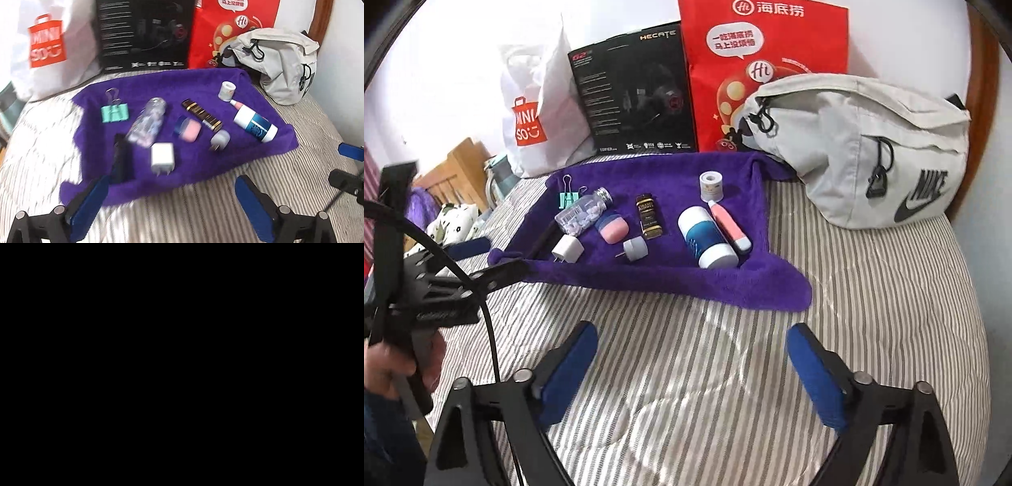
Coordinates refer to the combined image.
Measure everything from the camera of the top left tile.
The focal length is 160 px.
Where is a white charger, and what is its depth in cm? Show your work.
Position in the image: (162, 158)
Opposite edges: (151, 159), (174, 159)
Apparent size = 174 - 151 = 23 px
True size ≈ 2.8 cm
Distance = focal length · true size / apparent size = 160 · 2.8 / 23 = 19.5 cm
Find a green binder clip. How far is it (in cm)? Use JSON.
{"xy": [114, 113], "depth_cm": 24.9}
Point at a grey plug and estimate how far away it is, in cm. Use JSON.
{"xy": [220, 140], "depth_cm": 22.1}
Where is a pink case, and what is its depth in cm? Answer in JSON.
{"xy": [187, 128], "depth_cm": 23.2}
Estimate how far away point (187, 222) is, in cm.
16.8
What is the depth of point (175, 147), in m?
0.23
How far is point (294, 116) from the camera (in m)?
0.31
